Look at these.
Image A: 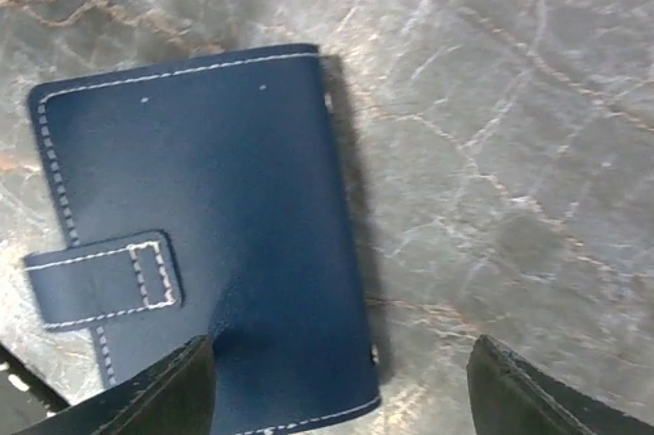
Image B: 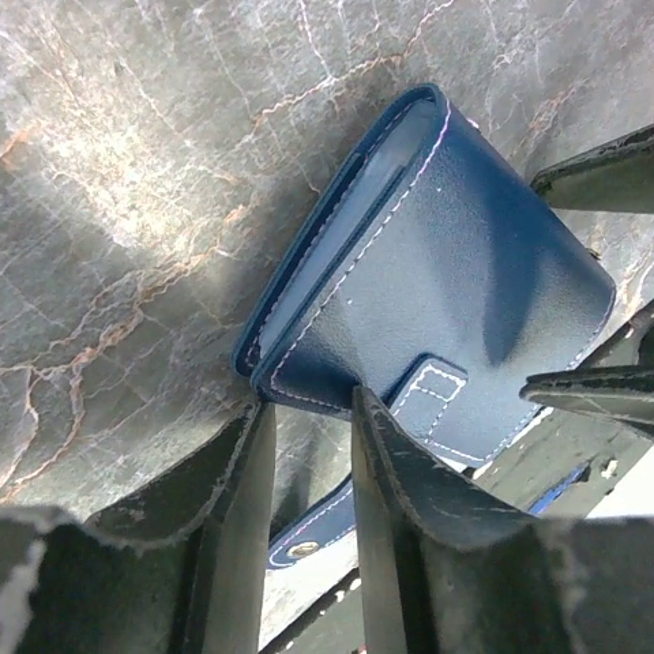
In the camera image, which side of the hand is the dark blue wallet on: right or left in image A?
Left.
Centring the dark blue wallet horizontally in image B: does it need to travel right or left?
Left.
